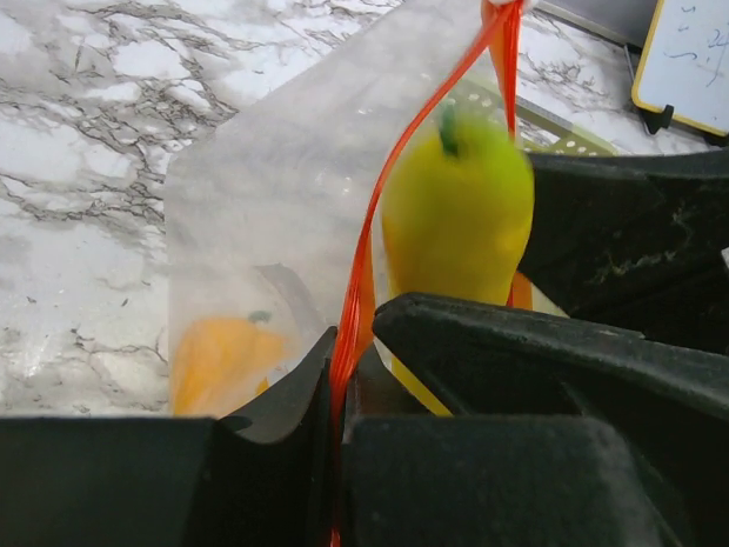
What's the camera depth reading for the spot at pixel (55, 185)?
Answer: Around 13.0 inches.
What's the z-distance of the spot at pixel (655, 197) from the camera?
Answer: Around 4.9 inches.
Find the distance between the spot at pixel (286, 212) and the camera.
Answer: Around 15.4 inches.
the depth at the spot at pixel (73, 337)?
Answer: Around 12.0 inches.
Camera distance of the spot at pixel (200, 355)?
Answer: Around 12.8 inches.
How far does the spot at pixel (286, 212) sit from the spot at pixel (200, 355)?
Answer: Around 5.4 inches.
